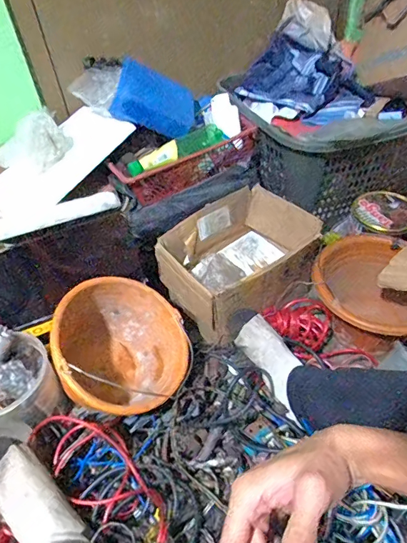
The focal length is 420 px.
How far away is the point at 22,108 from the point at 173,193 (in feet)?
1.23

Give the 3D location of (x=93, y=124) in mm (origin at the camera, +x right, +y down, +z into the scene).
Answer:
(-231, -309, 886)

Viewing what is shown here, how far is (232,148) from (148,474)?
2.217 feet

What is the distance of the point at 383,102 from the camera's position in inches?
41.35

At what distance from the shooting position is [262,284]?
817mm

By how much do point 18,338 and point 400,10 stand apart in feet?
3.37

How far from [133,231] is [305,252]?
37.3 centimetres

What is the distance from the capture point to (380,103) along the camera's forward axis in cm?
106.1

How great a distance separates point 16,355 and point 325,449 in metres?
0.61

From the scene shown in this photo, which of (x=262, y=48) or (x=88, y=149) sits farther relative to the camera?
(x=262, y=48)

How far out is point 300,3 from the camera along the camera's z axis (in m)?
1.05

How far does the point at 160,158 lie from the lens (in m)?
0.89

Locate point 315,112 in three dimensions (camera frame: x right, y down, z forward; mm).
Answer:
(268, -381, 1008)

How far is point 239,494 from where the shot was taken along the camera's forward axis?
309mm

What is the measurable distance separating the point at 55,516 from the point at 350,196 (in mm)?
869

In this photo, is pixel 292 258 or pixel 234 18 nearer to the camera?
pixel 292 258

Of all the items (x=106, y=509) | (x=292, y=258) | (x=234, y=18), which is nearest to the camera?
(x=106, y=509)

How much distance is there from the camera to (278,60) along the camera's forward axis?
1.10 meters

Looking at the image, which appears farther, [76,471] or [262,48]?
[262,48]

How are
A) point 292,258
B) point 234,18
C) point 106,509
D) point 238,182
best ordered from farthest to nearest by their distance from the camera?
point 234,18
point 238,182
point 292,258
point 106,509

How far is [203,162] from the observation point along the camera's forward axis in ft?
3.08

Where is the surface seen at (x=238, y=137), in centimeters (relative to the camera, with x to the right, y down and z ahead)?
(8.1, -31.5, 98.8)

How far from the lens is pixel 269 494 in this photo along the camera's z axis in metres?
0.30
